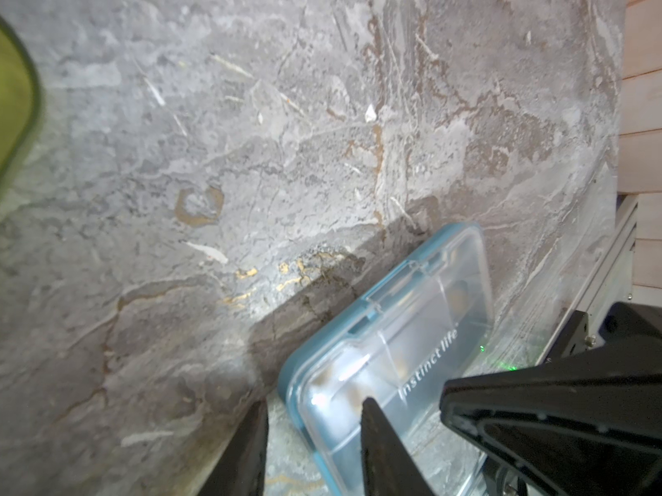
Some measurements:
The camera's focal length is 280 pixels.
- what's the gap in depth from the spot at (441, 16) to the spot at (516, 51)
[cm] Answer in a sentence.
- The spot at (516, 51) sits 4.3 centimetres further back.
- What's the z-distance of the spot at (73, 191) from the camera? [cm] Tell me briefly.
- Roughly 6.2 centimetres.
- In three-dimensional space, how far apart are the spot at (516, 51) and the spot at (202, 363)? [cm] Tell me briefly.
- Looks like 22.5 centimetres.
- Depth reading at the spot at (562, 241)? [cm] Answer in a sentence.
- The depth is 26.5 centimetres.
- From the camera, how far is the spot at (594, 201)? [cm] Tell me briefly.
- Roughly 30.4 centimetres from the viewpoint.
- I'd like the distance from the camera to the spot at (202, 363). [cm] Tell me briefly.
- Roughly 8.5 centimetres.
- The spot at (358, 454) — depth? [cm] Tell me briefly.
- 11.1 centimetres.
